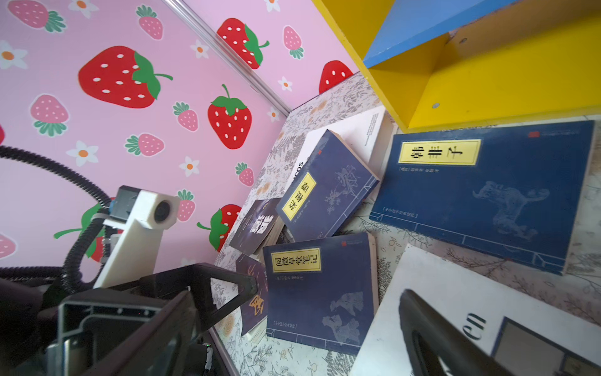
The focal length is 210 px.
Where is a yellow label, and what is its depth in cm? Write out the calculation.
Position in the image: (449, 152)
Edges: (439, 140), (439, 164)
Apparent size = 164 − 140 = 24 px
Actual size ≈ 3.2 cm
Distance = focal length × actual size ÷ apparent size = 210 × 3.2 ÷ 24 = 28.0 cm
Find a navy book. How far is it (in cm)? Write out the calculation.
Position in the image: (483, 188)
Edges: (465, 247), (500, 127)
Apparent size = √((500 − 465)² + (247 − 127)²) = 125 px
Actual size ≈ 13.5 cm
Distance = focal length × actual size ÷ apparent size = 210 × 13.5 ÷ 125 = 22.7 cm
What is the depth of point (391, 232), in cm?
28.7
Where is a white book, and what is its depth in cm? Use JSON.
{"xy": [539, 341], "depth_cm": 13.8}
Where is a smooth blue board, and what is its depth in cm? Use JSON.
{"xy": [418, 20], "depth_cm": 22.9}
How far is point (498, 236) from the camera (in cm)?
19.8
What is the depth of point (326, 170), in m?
0.35
